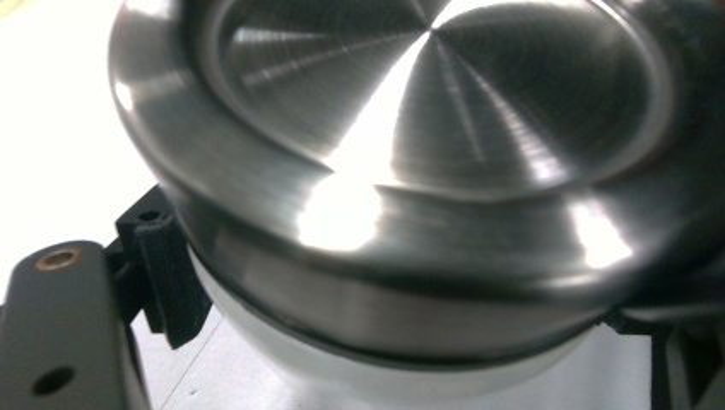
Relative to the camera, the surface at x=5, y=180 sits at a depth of 22.0 cm.
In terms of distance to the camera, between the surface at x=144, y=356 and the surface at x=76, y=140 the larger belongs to the surface at x=76, y=140.
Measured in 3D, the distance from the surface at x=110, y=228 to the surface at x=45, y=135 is 9.4 cm.
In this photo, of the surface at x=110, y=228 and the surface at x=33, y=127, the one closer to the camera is the surface at x=110, y=228.
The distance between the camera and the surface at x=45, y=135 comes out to 24.1 cm.
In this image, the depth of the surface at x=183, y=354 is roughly 17.4 cm.
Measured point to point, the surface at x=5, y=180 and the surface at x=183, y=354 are 16.1 cm apart.
